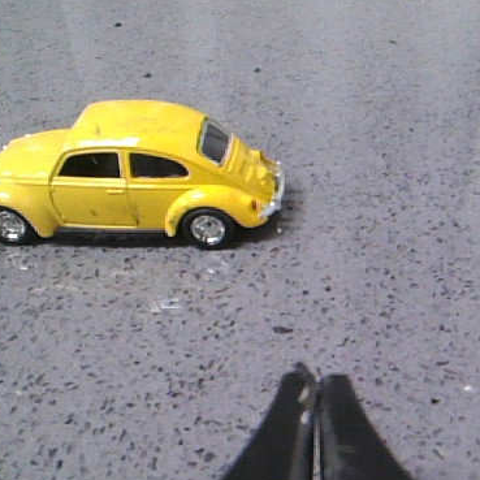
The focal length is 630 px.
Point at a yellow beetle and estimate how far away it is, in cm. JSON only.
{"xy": [138, 163], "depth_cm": 21.5}
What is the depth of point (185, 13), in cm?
44.4
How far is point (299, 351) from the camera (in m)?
0.189
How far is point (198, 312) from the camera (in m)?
0.202
